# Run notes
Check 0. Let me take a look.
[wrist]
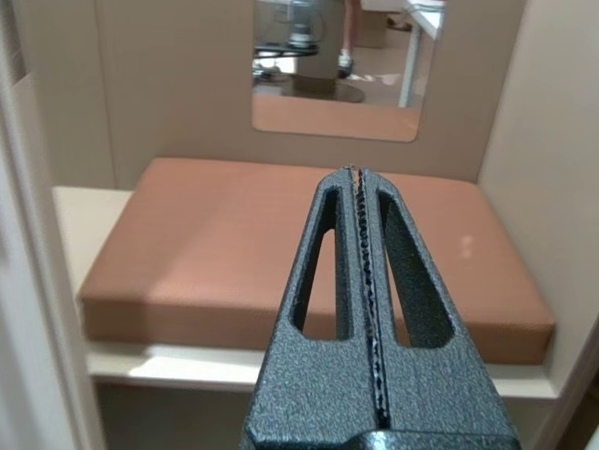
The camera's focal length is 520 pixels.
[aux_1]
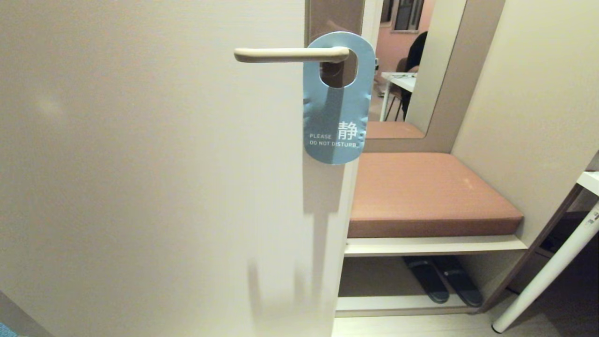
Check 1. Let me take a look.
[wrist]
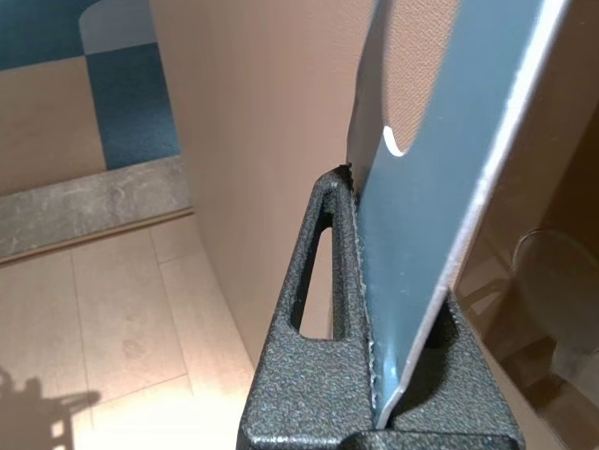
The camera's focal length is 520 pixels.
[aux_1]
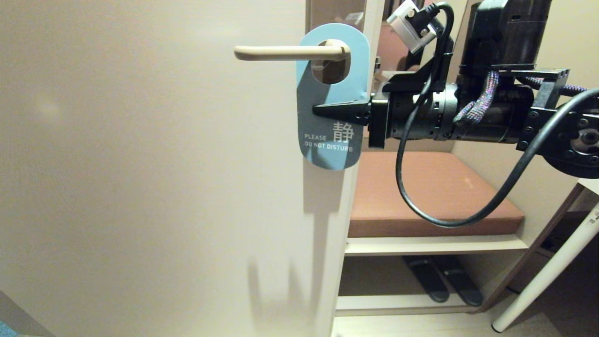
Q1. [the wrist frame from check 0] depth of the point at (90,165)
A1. Roughly 107.9 centimeters from the viewpoint.

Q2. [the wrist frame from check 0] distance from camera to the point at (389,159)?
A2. Somewhere near 106.5 centimeters.

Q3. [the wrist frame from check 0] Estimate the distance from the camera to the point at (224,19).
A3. The point at (224,19) sits about 90.7 centimeters away.

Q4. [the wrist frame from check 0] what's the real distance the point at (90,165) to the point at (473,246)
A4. My estimate is 77.6 centimeters.

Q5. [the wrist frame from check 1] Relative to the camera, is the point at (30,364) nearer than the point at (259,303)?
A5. no

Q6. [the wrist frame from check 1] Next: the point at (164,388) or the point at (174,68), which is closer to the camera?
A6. That's the point at (174,68).

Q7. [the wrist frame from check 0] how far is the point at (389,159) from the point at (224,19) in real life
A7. My estimate is 42.2 centimeters.

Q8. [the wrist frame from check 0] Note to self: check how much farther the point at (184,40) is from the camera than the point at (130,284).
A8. Roughly 20.8 centimeters.

